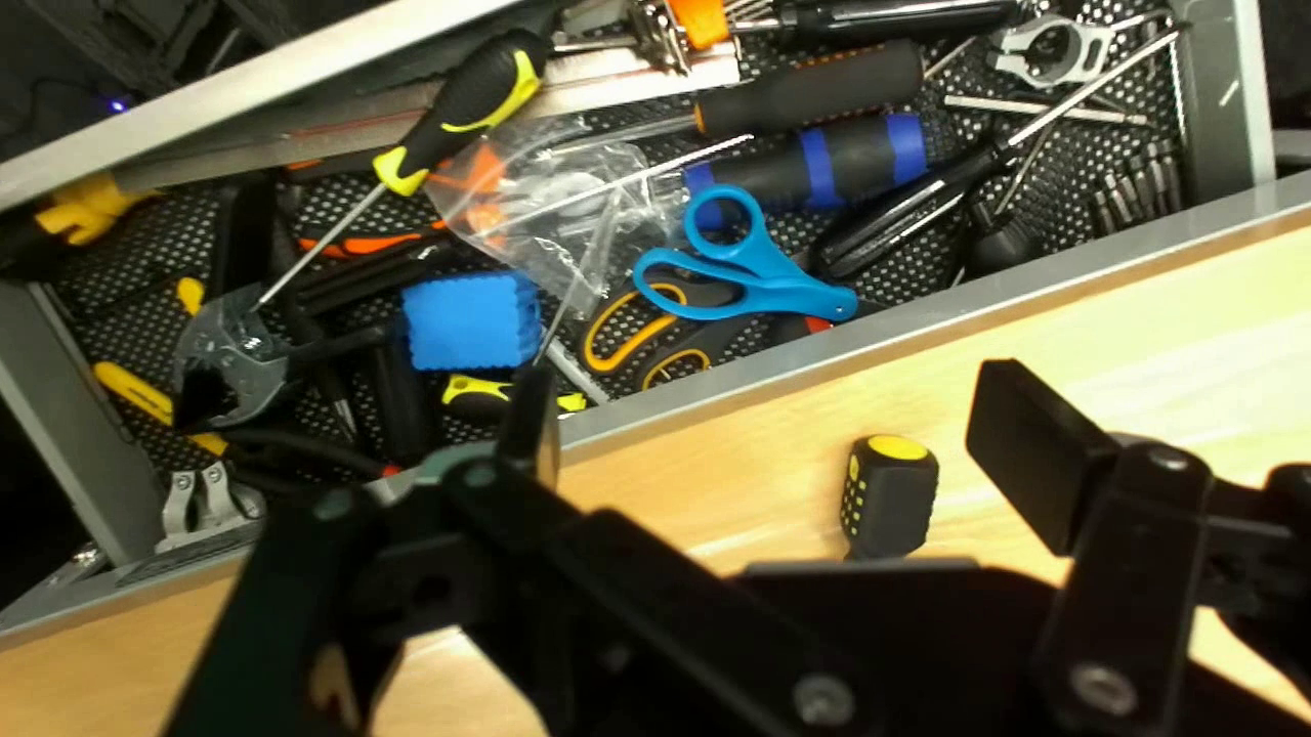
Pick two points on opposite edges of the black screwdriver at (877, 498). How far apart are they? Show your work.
Real size ≈ 3.9 cm
Opposite edges: (841, 494), (933, 505)
Size in pixels = √((933 - 841)² + (505 - 494)²) = 93 px
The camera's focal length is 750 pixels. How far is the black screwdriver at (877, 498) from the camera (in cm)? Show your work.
Depth = focal length × real size / size in pixels = 750 × 3.9 / 93 = 31.5 cm
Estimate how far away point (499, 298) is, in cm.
39.7
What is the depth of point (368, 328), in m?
0.409
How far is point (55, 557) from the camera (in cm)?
45.5
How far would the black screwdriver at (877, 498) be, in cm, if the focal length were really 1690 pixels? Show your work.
Depth = focal length × real size / size in pixels = 1690 × 3.9 / 93 = 70.9 cm
